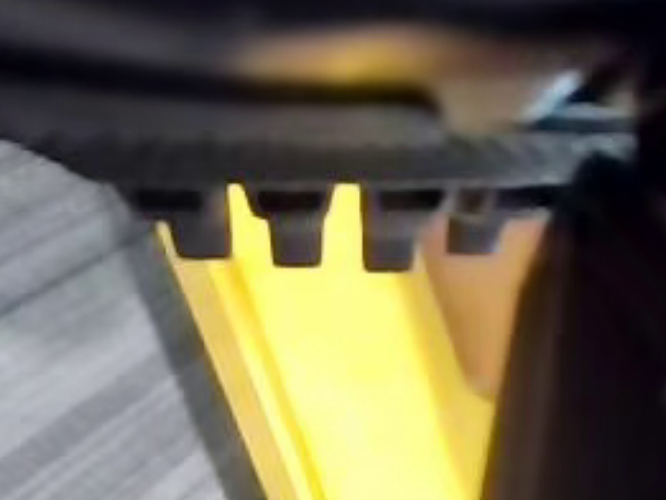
3D distance between the surface at (233,169) and the surface at (238,1):
1.2 inches
greater camera distance (the surface at (238,1), the surface at (169,432)):
The surface at (169,432)
the surface at (391,220) depth (from camera):
5.1 inches
distance camera to the surface at (233,169):
3.1 inches
the surface at (146,434) observed depth:
29.9 inches
straight-line distance the surface at (8,207) to the surface at (391,220):
23.6 inches
distance from camera to the surface at (8,207):
25.9 inches
depth to the surface at (37,218):
26.5 inches
